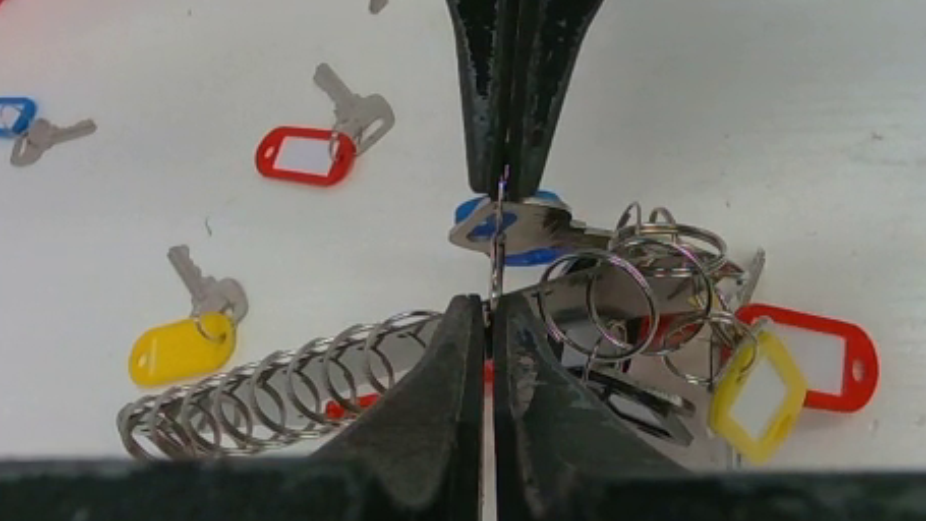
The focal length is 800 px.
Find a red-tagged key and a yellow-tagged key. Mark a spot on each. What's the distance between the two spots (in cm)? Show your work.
Red-tagged key: pixel (316, 157), depth ~ 30.3 cm
Yellow-tagged key: pixel (194, 346), depth ~ 28.4 cm
Gap in the image plane ~ 8.0 cm
Depth gap = 30.3 - 28.4 = 1.9 cm
Distance = sqrt(gap in the image plane**2 + depth gap**2) = sqrt(8.0**2 + 1.9**2) = 8.2 cm
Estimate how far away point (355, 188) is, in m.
0.294
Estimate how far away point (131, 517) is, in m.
0.032
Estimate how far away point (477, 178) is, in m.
0.137
